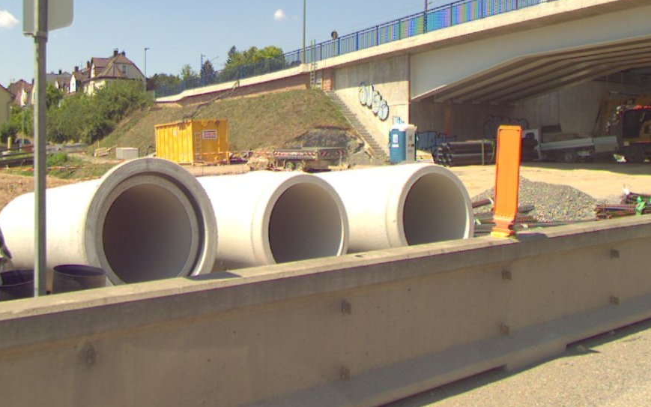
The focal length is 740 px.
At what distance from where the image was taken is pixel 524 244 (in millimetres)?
13011

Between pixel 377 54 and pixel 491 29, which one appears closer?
pixel 491 29

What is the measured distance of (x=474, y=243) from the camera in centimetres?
1320

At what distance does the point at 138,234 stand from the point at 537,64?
3962cm

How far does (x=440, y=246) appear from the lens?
8.10 meters

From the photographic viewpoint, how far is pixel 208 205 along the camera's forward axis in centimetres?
753

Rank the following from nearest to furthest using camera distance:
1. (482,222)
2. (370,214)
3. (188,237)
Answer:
(188,237)
(370,214)
(482,222)

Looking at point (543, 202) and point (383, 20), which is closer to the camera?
point (543, 202)

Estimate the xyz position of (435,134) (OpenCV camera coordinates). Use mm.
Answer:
(6703, -4205, 48263)

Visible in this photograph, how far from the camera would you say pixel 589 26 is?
35.7 meters

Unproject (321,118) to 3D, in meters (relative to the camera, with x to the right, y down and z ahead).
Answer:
(-0.35, -5.22, 48.00)

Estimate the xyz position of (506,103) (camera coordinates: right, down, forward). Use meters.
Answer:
(11.98, -6.63, 52.92)

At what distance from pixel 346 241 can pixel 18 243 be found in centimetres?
342

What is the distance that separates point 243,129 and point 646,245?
147ft

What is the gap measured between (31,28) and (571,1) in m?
34.4

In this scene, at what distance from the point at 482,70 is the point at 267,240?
3548cm

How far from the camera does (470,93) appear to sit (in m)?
48.7

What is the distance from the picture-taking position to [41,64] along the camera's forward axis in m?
3.03

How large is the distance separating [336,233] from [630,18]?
30198mm

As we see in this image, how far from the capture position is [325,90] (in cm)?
5164

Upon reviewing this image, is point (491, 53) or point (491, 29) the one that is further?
point (491, 53)

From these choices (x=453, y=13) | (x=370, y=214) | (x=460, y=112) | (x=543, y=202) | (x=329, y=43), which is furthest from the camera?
(x=329, y=43)

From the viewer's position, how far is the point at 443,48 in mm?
44748
